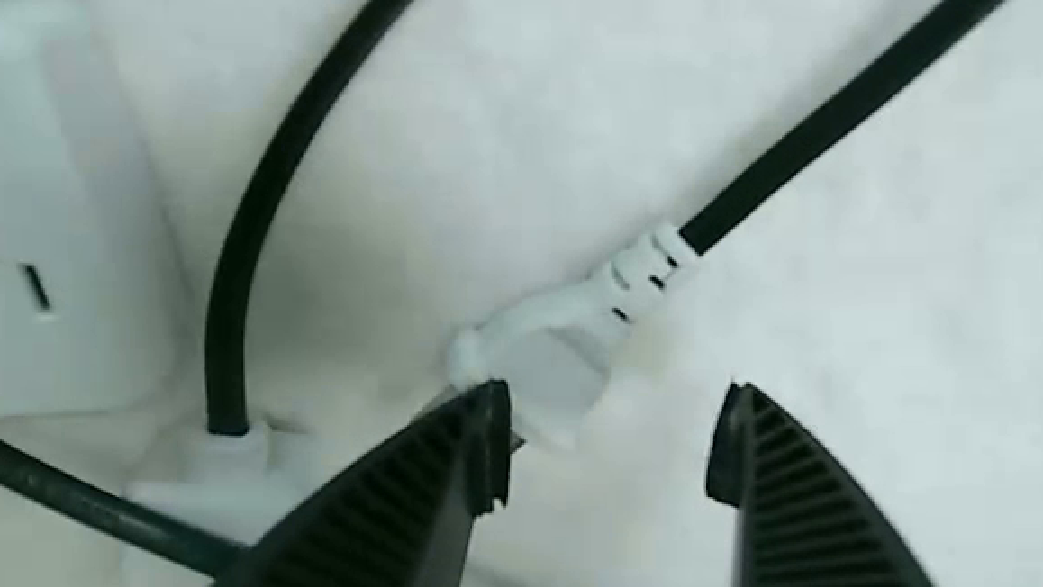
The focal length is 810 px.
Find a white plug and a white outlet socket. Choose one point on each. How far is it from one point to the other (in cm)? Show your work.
White plug: pixel (553, 344), depth ≈ 12.7 cm
White outlet socket: pixel (80, 299), depth ≈ 11.0 cm
Offset in the image plane ≈ 6.4 cm
Depth offset = 12.7 - 11.0 = 1.7 cm
Straight-line distance = √(offset in the image plane² + depth offset²) = √(6.4² + 1.7²) = 6.6 cm
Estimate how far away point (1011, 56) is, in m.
0.113
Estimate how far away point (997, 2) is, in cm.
10.6
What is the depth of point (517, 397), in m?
0.131
